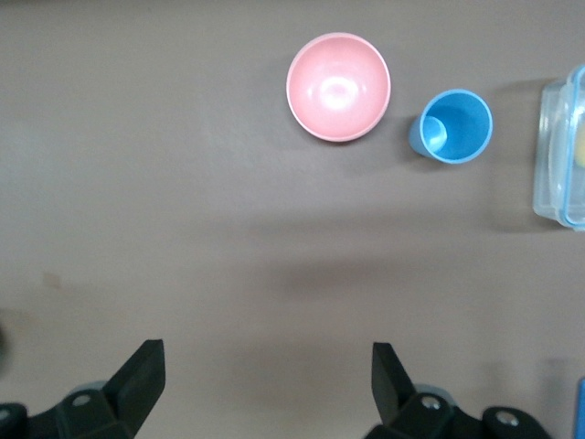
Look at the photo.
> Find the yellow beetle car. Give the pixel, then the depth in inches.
No yellow beetle car visible
> Tell me how far it is between the blue cup @ (452, 125) and the spot at (84, 322). In inches, please.
25.5 inches
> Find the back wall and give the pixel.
Not visible
> Guess how far the pink bowl is from the lens. In inches, please.
19.6 inches
